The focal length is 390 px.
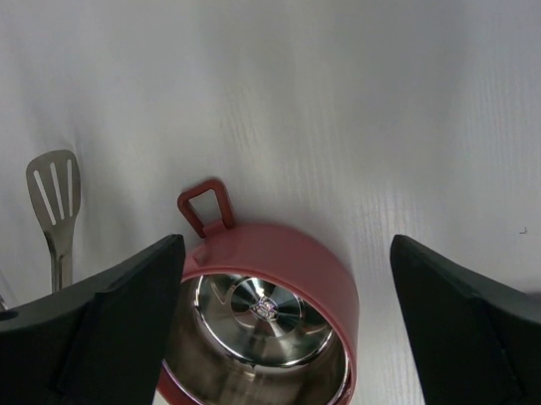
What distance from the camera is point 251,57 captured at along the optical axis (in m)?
0.244

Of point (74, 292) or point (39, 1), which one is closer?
point (74, 292)

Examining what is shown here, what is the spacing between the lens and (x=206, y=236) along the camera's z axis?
28.8cm

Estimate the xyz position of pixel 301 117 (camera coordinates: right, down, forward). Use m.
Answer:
(0.020, -0.055, 0.251)

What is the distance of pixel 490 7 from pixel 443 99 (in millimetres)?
53

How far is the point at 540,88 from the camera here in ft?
0.691

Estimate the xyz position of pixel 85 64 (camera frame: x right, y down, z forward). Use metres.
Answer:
(-0.129, -0.096, 0.274)

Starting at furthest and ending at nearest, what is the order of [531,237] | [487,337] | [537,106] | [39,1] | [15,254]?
[15,254] > [39,1] > [531,237] > [537,106] > [487,337]

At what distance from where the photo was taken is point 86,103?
285 millimetres

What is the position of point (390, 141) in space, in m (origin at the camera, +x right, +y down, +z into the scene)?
(0.076, -0.038, 0.242)

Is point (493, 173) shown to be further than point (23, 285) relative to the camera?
No

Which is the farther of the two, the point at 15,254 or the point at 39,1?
the point at 15,254

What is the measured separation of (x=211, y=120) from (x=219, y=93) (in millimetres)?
20

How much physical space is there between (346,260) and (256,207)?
0.075 m

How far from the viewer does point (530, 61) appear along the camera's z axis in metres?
0.207

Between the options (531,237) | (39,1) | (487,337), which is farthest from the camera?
(39,1)

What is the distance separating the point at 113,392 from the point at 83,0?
25.6cm

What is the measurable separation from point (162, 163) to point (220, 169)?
44 millimetres

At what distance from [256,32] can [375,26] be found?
0.234ft

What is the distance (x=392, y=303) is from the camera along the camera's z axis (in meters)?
0.285

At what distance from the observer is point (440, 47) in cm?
21.6

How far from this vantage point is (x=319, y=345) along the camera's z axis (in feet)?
0.970

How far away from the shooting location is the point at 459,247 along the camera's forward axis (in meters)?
0.256
